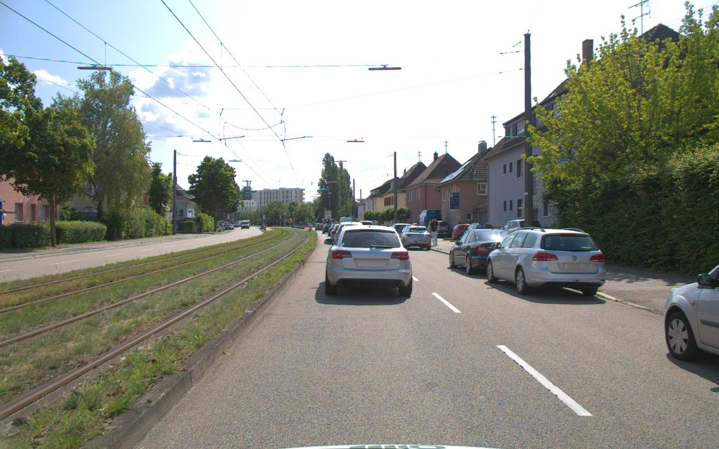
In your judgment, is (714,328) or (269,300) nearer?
(714,328)

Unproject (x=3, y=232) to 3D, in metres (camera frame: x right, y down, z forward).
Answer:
(-21.41, 0.66, 35.74)

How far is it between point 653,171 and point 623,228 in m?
2.37

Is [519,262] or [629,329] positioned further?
[519,262]

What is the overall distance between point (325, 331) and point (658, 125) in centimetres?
1832

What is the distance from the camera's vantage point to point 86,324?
324 inches

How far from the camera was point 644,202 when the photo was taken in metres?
19.2

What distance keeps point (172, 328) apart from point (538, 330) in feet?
16.9

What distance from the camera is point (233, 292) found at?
11.6m

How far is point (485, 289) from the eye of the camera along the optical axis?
1476cm

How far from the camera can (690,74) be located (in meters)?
22.5

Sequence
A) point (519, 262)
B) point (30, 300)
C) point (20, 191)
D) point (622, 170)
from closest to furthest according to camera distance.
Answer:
point (30, 300) < point (519, 262) < point (622, 170) < point (20, 191)

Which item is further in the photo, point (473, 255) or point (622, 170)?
point (622, 170)

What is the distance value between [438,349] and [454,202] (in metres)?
56.3

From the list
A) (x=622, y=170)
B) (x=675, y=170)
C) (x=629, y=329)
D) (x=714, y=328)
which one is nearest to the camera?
(x=714, y=328)

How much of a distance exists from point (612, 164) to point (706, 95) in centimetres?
428

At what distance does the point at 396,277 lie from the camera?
38.4ft

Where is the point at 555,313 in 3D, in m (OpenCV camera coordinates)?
(3.37, 1.56, 10.72)

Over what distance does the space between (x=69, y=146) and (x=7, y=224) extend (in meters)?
10.4

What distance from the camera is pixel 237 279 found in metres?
15.0

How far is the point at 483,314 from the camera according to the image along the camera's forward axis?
10446mm

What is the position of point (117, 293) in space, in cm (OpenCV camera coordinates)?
(-474, 131, 1153)

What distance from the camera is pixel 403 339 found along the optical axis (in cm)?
791
